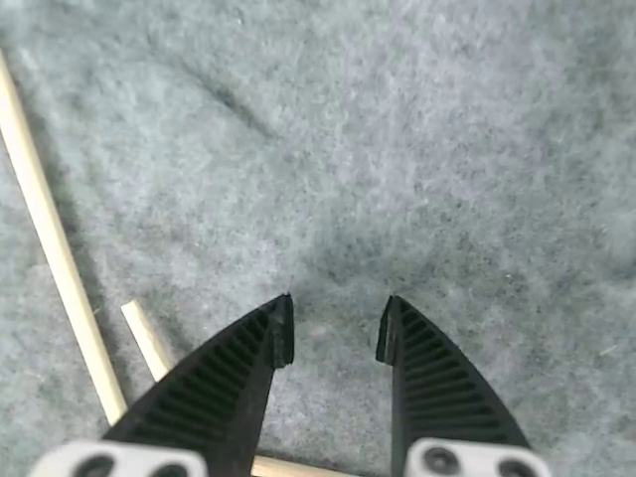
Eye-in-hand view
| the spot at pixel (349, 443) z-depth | 5.6 inches |
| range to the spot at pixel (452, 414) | 3.6 inches |
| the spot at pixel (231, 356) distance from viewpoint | 3.7 inches |
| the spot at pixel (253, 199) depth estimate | 4.9 inches |
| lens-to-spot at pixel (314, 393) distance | 5.4 inches |
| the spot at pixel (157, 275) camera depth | 5.0 inches |
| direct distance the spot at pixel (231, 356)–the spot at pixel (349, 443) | 2.7 inches |
